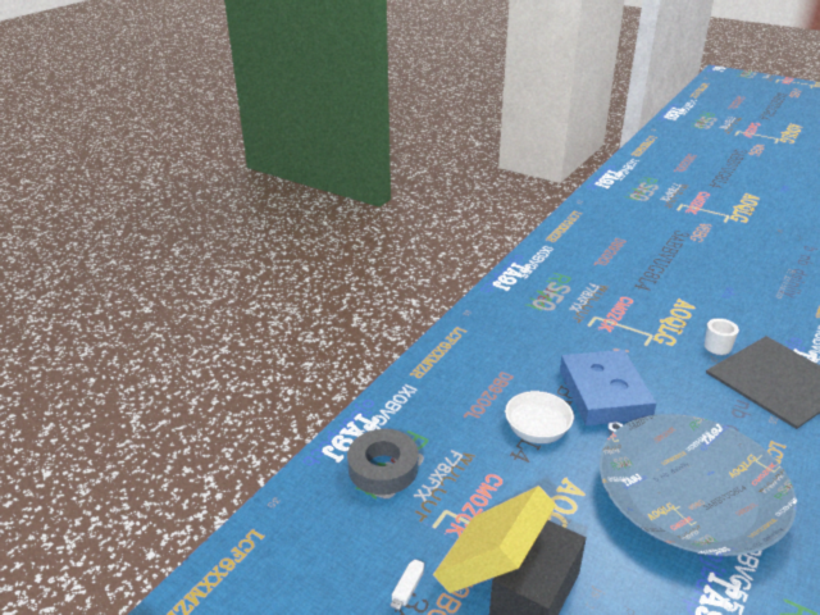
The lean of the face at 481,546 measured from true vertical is 38°.
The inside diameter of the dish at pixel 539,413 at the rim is 62 millimeters.
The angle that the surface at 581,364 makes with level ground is 0°.
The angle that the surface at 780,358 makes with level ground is 0°.
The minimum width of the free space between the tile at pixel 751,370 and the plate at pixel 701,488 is 73 millimeters.
